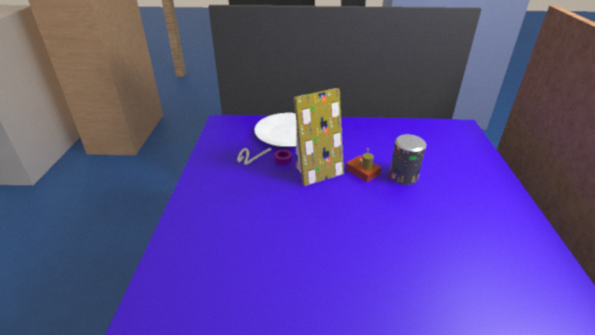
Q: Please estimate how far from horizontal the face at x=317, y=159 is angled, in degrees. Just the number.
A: 77
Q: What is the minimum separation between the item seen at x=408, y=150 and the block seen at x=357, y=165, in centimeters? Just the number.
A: 2.1
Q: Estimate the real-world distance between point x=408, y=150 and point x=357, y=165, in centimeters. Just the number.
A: 14.6
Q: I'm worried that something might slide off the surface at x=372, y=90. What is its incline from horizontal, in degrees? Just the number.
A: 90
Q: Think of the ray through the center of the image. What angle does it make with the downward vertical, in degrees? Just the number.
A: 54
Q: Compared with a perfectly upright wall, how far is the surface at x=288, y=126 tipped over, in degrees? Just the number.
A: 87
